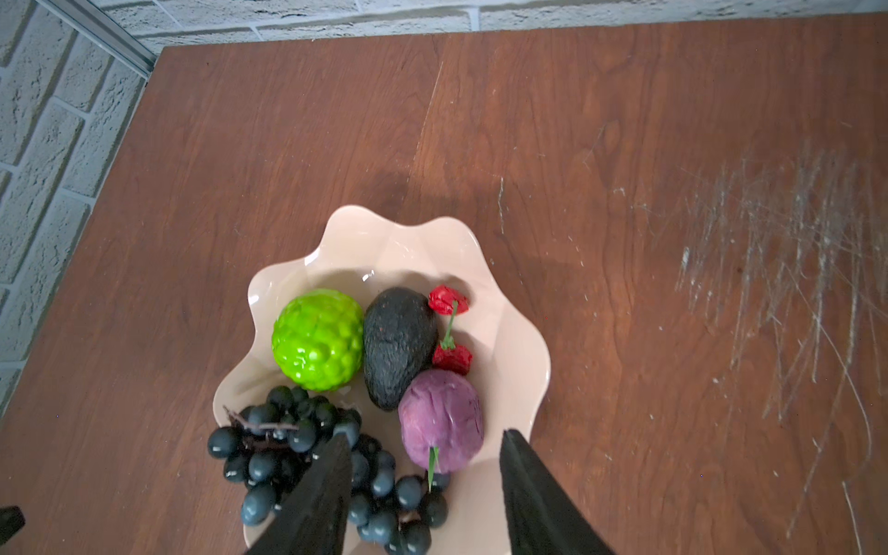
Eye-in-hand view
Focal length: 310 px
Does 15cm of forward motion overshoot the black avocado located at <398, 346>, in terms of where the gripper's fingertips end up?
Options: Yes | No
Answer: Yes
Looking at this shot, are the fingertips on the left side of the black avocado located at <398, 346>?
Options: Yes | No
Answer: No
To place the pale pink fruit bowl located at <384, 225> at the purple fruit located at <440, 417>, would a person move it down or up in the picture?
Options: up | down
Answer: down
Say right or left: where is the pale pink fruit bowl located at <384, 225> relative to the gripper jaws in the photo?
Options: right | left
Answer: left
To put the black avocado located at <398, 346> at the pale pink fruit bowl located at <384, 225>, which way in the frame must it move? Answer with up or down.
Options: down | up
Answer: up
